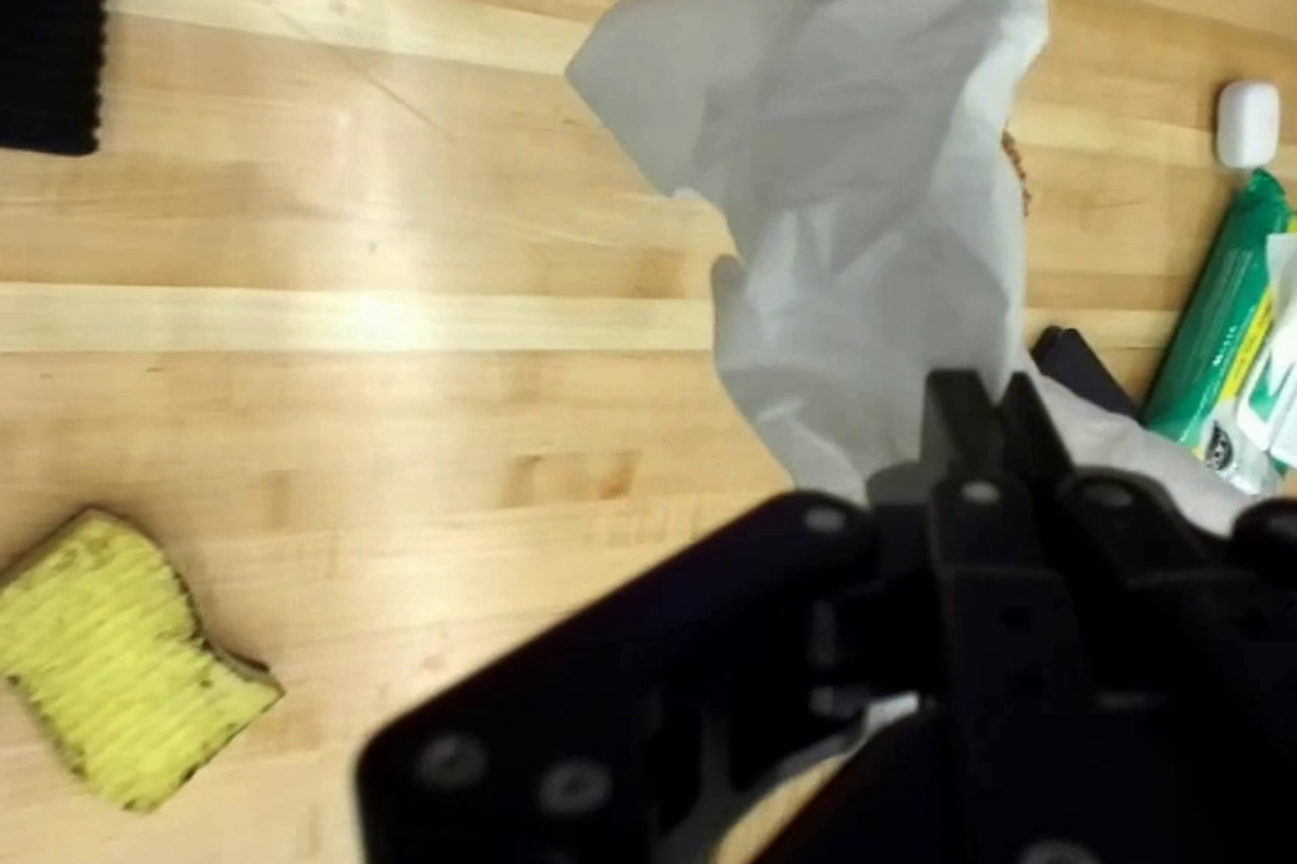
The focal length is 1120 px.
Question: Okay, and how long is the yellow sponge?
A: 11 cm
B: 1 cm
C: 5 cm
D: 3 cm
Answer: A: 11 cm

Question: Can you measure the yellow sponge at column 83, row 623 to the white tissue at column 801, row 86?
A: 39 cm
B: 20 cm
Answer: A: 39 cm

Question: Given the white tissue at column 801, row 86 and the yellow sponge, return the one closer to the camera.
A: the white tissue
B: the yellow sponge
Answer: A: the white tissue

